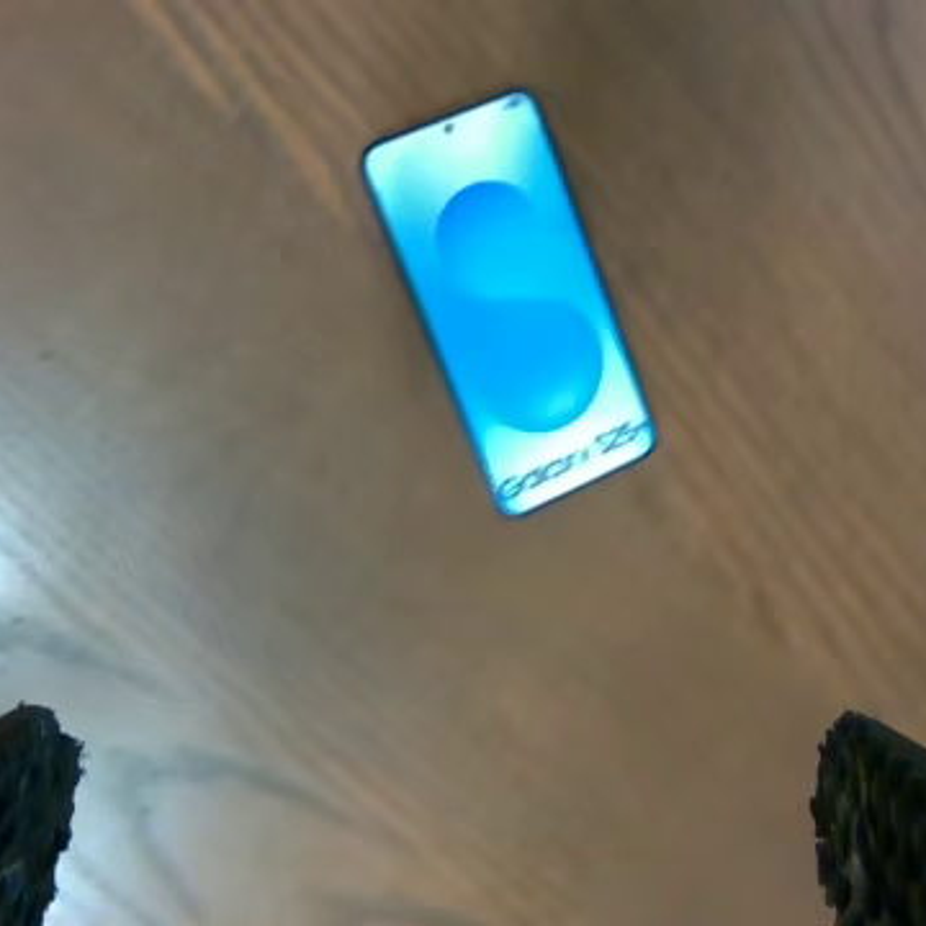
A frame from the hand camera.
> Ignore everything else; how wide is the phone? Round it.
I'd say 7 centimetres.
> Along whichever side is longest, how long is the phone? Round it.
Roughly 16 centimetres.
